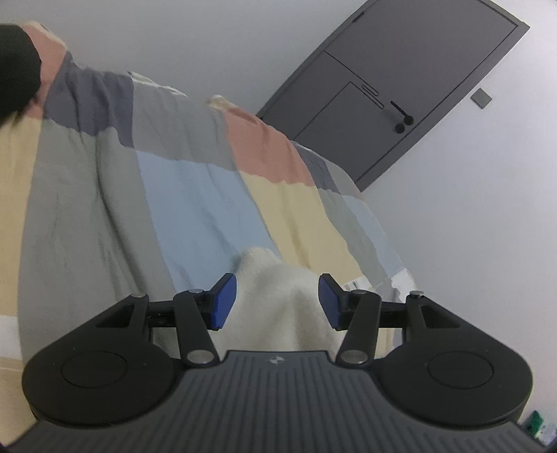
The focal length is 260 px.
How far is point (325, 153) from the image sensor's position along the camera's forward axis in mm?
1608

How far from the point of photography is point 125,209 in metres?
0.23

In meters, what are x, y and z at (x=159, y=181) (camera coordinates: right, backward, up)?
(-0.142, -0.289, 0.051)

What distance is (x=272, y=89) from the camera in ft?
5.65

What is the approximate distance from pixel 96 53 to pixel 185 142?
3.883 ft

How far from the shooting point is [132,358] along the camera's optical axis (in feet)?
0.18

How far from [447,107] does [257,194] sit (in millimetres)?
1389

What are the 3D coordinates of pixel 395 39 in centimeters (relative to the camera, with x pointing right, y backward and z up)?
(77.6, -126.1, 121.2)

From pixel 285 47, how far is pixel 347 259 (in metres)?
1.56

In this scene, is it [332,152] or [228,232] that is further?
[332,152]

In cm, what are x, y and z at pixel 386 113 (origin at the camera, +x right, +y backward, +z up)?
(65.3, -136.4, 65.8)

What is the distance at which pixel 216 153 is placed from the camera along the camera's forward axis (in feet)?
1.33

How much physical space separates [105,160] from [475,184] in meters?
1.49

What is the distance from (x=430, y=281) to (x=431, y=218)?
33.7 centimetres

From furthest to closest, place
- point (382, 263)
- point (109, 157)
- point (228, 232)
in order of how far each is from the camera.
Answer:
point (382, 263)
point (228, 232)
point (109, 157)

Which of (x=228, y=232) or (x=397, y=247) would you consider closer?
(x=228, y=232)

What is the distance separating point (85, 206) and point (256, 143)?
363mm

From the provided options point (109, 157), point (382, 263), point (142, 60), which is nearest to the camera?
point (109, 157)

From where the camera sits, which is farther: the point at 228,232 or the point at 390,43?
the point at 390,43

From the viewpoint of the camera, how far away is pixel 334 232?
0.53 meters

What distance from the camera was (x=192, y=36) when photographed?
1.10 metres

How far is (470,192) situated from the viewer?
1084mm

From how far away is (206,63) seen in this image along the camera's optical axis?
129.8 cm
